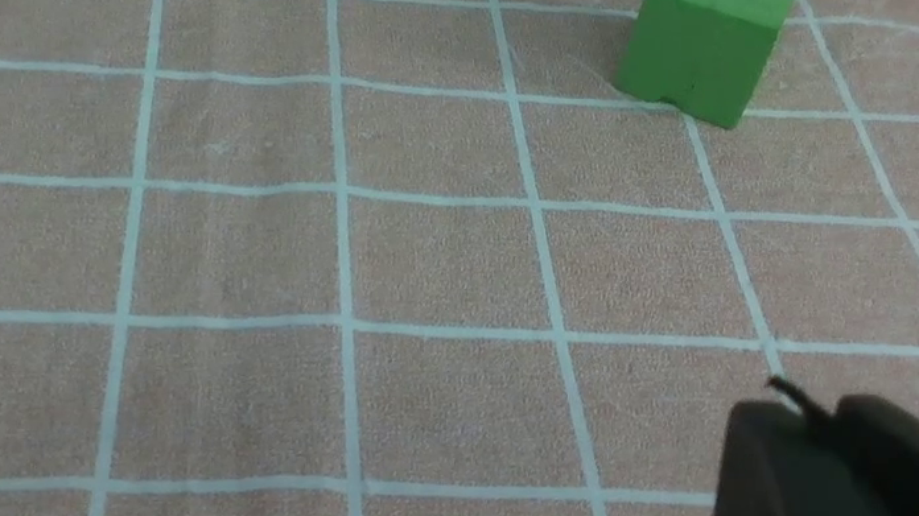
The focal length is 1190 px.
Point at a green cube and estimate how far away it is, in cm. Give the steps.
Position in the image: (707, 28)
Edges: (642, 0), (772, 53)
Apparent size = sqrt((772 - 642)^2 + (53 - 0)^2) = 140 px
True size ≈ 3.5 cm
Depth = focal length * true size / apparent size = 1190 * 3.5 / 140 = 29.8 cm
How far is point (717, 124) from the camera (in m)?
0.321
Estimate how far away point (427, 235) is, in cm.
28.0
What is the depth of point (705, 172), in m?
0.307
